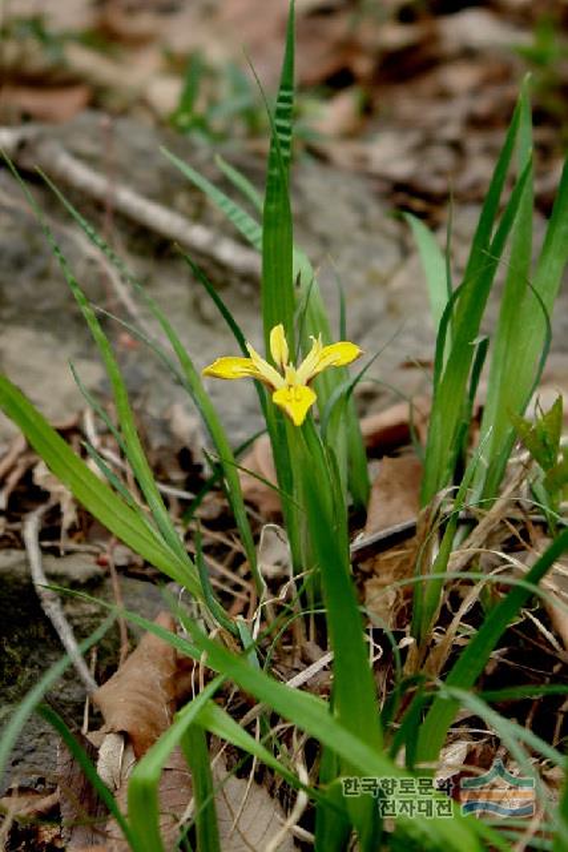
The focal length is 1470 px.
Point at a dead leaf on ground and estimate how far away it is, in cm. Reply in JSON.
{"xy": [383, 517], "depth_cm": 33.3}
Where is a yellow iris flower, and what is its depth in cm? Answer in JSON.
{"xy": [286, 372], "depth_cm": 27.2}
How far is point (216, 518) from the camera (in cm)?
36.3
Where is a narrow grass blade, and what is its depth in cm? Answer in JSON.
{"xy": [309, 720], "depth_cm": 24.1}
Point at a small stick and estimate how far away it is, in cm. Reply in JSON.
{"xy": [52, 598], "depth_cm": 32.9}
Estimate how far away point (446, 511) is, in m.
0.296
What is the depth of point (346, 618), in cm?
24.3
